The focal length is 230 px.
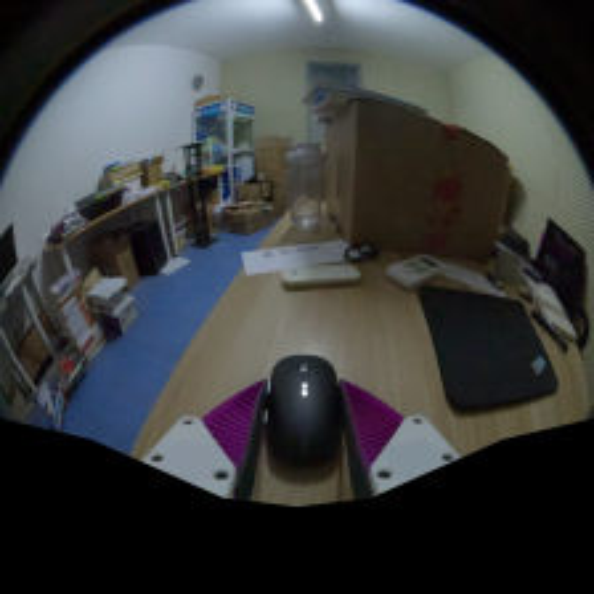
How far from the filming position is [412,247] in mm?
450

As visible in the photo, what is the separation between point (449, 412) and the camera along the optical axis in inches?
6.41

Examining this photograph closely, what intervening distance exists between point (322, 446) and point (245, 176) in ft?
11.413

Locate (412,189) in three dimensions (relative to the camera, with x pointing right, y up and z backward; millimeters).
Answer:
(221, 205, -373)

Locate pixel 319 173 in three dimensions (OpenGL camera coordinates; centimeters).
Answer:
(4.9, 27.3, -46.5)

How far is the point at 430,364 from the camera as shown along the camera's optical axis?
214 millimetres

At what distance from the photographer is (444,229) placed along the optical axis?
0.414 metres

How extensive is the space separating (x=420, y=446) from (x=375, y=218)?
0.421 meters

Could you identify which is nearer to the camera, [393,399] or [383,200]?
[393,399]

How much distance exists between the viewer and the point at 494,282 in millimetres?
355

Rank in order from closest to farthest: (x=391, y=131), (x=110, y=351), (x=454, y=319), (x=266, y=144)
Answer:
(x=454, y=319), (x=391, y=131), (x=110, y=351), (x=266, y=144)

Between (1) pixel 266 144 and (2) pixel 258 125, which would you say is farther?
(2) pixel 258 125

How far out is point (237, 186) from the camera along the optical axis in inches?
110.72

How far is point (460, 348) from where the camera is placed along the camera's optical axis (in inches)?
8.67

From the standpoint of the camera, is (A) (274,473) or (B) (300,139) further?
(B) (300,139)

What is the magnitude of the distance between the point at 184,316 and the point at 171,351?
0.988 feet

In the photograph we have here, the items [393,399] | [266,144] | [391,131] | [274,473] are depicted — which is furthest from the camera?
[266,144]

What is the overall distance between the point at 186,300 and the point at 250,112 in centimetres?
322.0

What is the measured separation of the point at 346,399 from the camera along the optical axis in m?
0.127

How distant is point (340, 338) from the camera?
0.828ft

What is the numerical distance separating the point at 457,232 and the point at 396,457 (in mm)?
515

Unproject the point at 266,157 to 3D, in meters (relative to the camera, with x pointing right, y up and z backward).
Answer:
(-0.422, 1.886, -2.740)

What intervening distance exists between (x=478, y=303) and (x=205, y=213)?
2.518 metres
